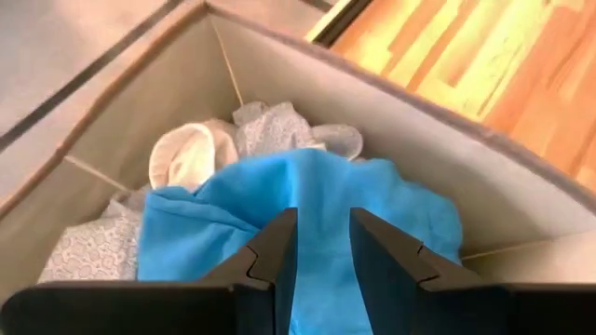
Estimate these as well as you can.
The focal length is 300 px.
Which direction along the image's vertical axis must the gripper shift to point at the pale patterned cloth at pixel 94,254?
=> Down.
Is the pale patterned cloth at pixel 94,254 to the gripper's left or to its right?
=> Left.
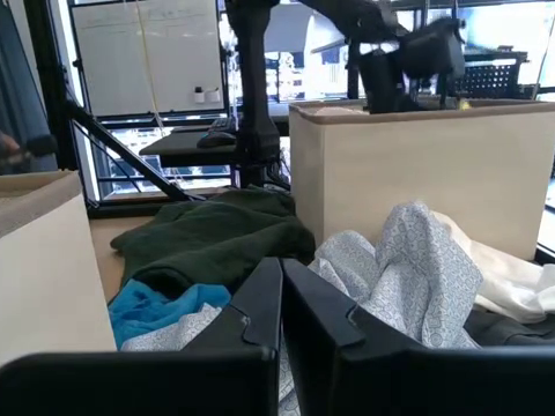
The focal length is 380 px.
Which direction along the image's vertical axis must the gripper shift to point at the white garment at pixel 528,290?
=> Down.
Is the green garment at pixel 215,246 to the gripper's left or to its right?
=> Left.
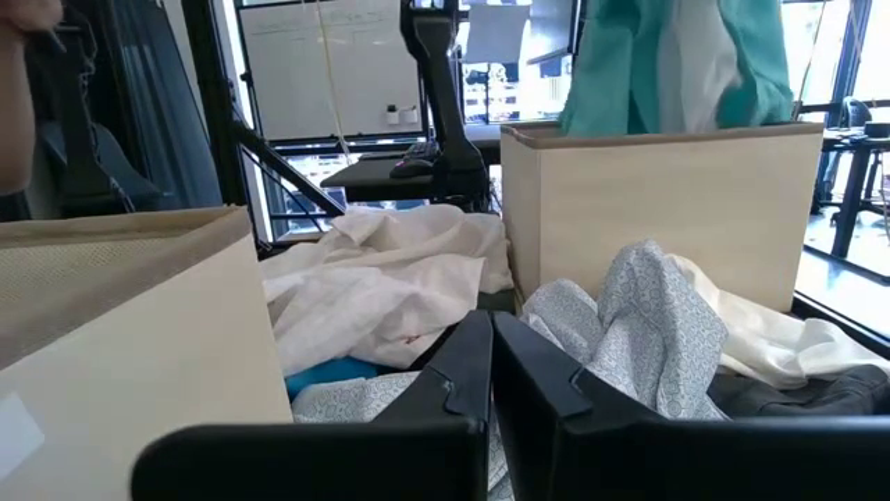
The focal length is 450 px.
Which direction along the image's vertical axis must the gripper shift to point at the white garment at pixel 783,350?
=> Down.
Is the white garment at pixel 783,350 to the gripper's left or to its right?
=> Right.
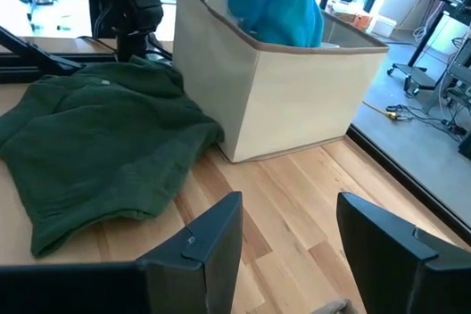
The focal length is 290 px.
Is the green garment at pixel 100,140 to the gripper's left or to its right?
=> Left.
